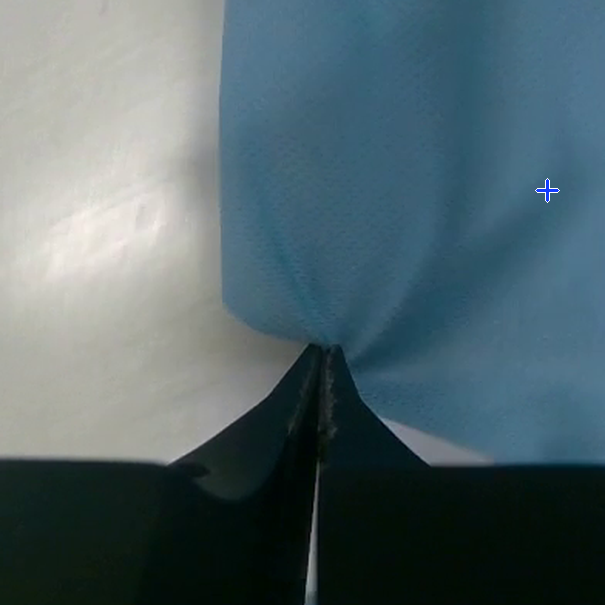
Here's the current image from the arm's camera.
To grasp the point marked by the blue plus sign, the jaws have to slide right.
